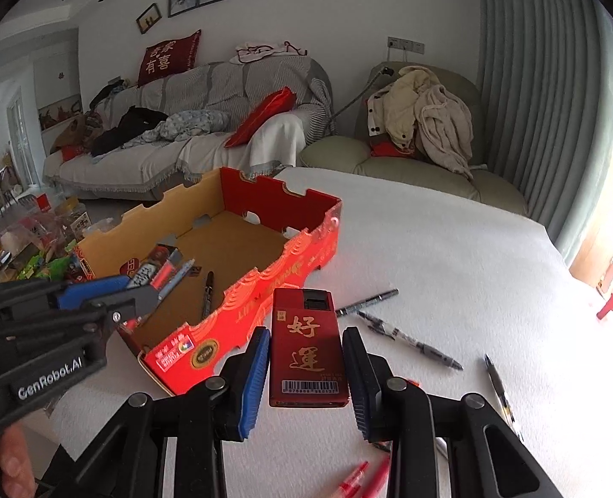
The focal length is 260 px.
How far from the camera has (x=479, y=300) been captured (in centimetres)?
31.0

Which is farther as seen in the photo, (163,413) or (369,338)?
(369,338)

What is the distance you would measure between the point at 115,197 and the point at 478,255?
202.8 cm

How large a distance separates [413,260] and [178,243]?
0.38 m

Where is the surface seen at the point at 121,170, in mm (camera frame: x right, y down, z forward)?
(-1192, -532, 1330)

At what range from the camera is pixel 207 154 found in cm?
117.3

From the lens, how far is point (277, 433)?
0.605 feet

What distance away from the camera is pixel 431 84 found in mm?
1107

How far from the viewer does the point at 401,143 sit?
3.746ft

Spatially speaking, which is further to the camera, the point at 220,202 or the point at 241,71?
the point at 241,71

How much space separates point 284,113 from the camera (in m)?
1.06

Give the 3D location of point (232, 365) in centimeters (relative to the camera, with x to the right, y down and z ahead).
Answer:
(-2.8, 4.4, 9.0)

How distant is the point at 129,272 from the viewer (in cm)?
34.1

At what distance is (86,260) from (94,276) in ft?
0.31

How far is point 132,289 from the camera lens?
0.13m

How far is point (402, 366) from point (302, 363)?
0.595 feet

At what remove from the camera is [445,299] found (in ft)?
1.03

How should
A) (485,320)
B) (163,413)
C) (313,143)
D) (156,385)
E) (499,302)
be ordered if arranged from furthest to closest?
(313,143) > (499,302) > (485,320) > (156,385) > (163,413)

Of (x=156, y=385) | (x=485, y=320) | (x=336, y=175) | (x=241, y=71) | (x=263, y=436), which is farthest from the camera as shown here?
(x=241, y=71)

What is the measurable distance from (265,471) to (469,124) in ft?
4.74

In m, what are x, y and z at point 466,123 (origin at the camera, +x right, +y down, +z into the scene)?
(0.777, -0.631, 1.004)

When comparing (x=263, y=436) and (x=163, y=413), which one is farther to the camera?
(x=263, y=436)

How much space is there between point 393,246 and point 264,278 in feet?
0.81
